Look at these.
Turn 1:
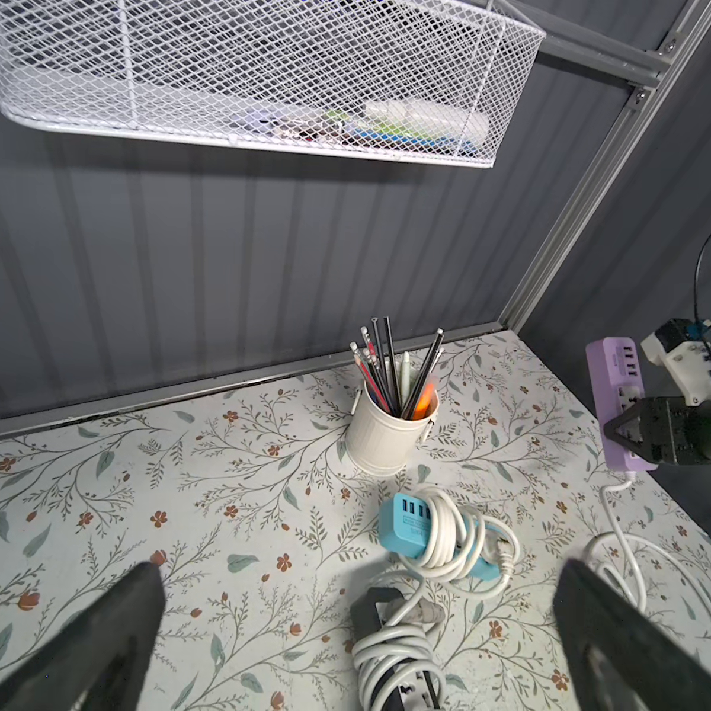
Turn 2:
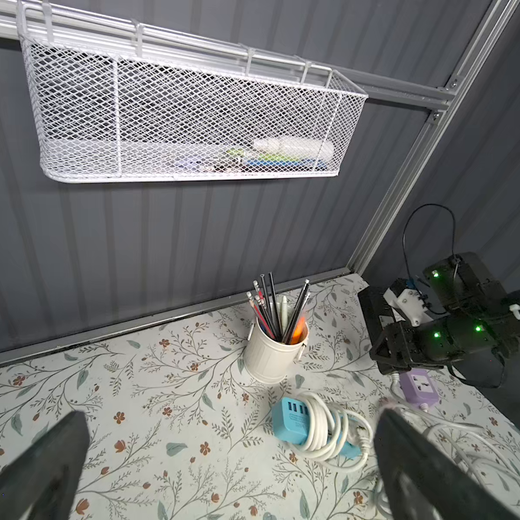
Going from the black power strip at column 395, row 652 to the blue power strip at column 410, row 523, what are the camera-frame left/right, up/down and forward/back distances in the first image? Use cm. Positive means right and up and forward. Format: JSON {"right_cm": 2.5, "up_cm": 6.8, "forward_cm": 8.9}
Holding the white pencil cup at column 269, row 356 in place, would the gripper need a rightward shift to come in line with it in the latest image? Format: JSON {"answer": true}
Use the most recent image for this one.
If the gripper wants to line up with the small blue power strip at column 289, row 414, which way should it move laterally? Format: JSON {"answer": "right"}
